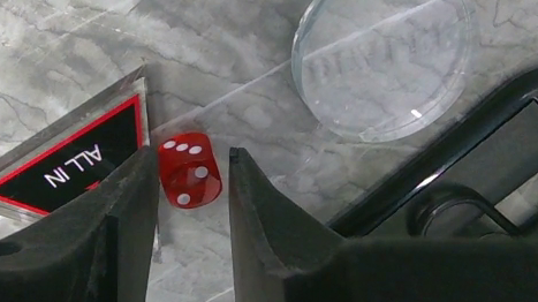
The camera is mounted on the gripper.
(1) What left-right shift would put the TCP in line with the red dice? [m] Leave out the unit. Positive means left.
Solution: 0.002
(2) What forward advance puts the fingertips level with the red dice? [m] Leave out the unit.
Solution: 0.006
